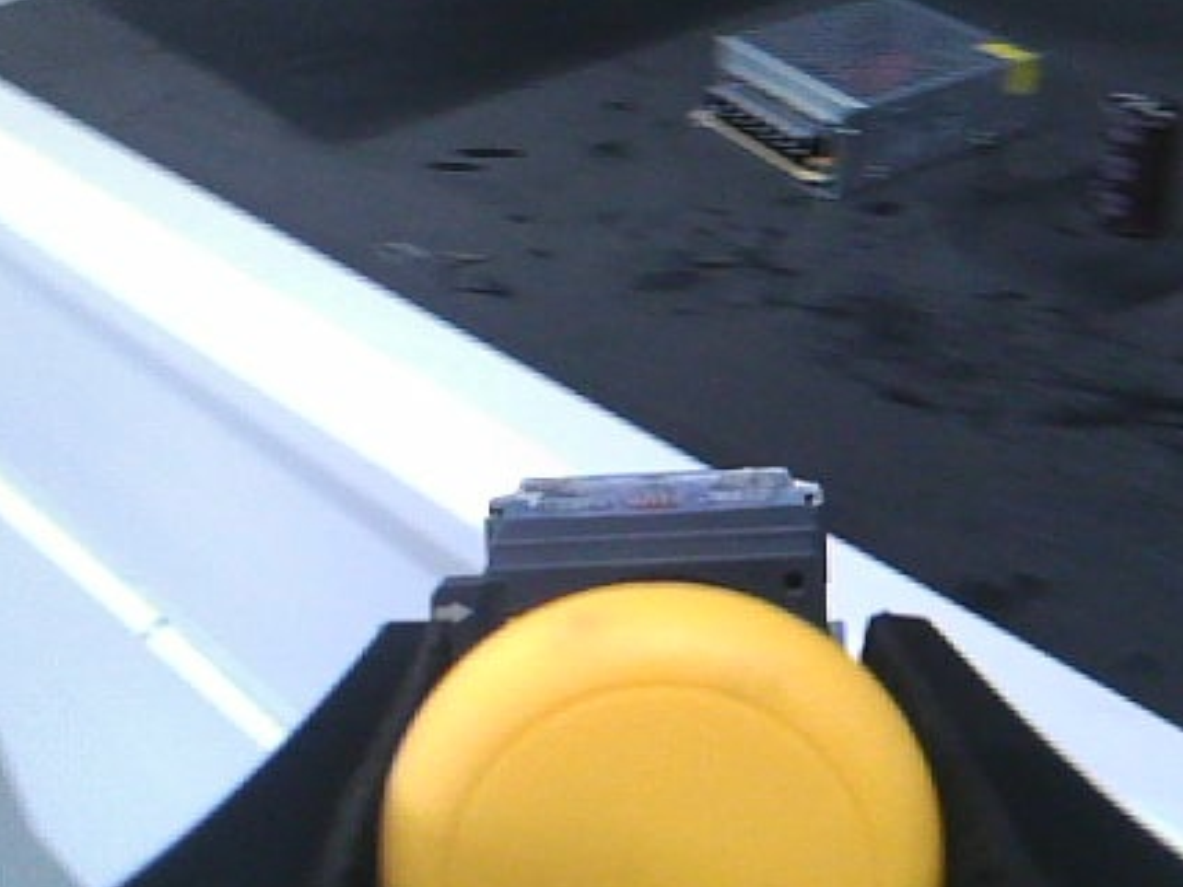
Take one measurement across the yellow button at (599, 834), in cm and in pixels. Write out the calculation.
Actual size ≈ 3.6 cm
Opposite edges: (382, 834), (941, 834)
Size in the image = 941 - 382 = 559 px
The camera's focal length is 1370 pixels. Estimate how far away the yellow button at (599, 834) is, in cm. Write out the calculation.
Depth = focal length × actual size / size in the image = 1370 × 3.6 / 559 = 8.8 cm
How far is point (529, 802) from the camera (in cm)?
8.9
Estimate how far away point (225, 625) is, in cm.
57.6
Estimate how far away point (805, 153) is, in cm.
59.7
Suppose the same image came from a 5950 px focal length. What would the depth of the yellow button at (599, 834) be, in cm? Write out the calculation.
Depth = focal length × actual size / size in the image = 5950 × 3.6 / 559 = 38.3 cm
